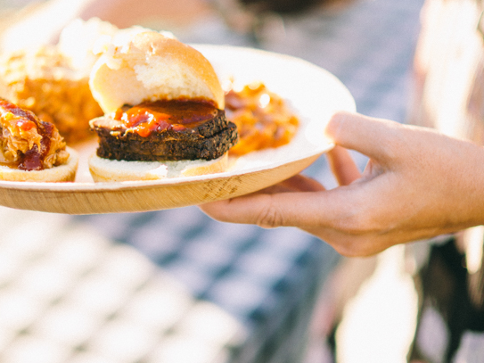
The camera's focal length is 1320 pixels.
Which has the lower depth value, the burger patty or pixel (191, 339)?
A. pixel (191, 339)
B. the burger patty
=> B
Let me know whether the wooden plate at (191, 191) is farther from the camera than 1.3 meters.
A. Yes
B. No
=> B
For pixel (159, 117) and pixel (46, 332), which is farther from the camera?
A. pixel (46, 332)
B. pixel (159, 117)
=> A
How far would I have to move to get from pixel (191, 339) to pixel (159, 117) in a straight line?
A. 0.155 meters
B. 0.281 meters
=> B
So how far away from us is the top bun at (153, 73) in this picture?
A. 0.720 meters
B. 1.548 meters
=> A
